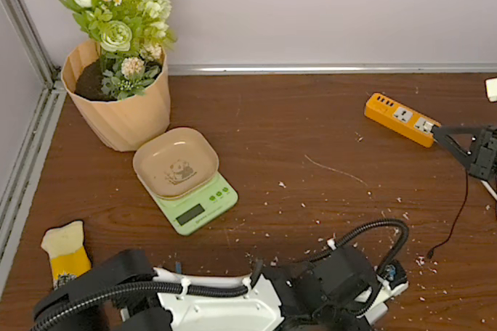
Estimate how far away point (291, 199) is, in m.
1.018
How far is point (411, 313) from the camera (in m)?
0.874
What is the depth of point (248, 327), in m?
0.583
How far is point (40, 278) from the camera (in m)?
0.925
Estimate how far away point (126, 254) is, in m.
0.497
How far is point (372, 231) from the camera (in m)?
0.668
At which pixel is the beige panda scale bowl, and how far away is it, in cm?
(176, 161), 102.8 cm
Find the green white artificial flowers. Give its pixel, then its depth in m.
(128, 22), 0.940 m
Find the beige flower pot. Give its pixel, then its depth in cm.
(142, 121), 99.2 cm
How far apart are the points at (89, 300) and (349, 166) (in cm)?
71.1
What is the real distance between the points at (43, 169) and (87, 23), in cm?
35.1
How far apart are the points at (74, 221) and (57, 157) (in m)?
0.196
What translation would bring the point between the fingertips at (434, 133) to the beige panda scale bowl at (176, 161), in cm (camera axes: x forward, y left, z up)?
23.5, 43.0, -6.2
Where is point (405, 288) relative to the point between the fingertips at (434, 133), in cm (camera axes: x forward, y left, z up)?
-3.0, 5.2, -22.4
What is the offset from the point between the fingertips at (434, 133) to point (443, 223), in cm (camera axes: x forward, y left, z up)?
18.5, -7.5, -17.3
